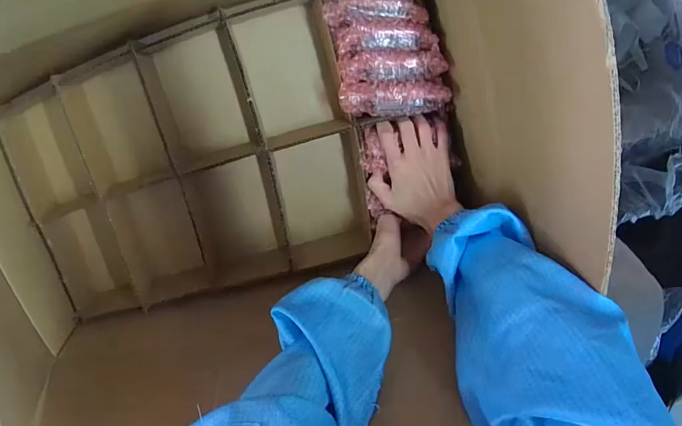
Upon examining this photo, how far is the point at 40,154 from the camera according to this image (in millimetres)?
494

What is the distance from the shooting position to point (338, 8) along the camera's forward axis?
0.43 meters

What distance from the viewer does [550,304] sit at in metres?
0.28

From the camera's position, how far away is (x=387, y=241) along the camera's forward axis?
471 millimetres

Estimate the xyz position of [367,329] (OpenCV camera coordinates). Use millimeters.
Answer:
(26, 107, 372)

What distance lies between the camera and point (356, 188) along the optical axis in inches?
23.64

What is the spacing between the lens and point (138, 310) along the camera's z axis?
52.8 cm

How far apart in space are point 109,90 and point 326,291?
1.380ft

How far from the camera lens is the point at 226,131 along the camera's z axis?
55.6 cm

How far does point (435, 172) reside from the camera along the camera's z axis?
0.49m

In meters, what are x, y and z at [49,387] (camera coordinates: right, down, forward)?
(-0.365, 0.221, 0.392)

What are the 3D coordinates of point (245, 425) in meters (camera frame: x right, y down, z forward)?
(-0.063, 0.148, 0.254)

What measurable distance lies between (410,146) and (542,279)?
0.802 feet

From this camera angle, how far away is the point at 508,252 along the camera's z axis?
34.5 cm
